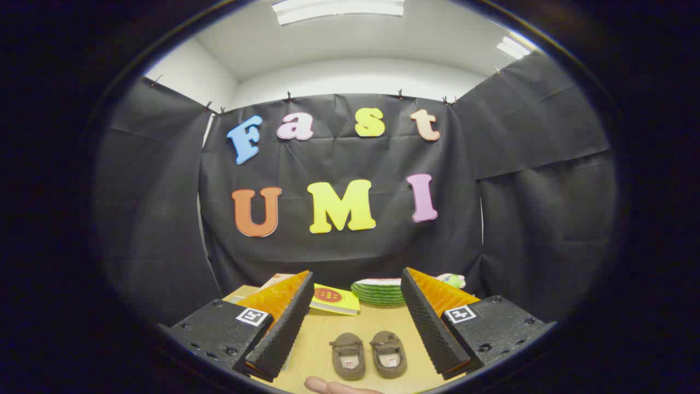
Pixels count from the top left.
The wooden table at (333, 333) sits 454 millimeters from the camera.
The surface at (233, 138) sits 983 millimeters from the camera.
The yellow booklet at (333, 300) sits 627 millimeters from the camera.
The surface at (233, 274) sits 881 millimeters from the camera.
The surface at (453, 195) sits 1009 millimeters from the camera.
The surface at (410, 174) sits 1015 millimeters from the camera.
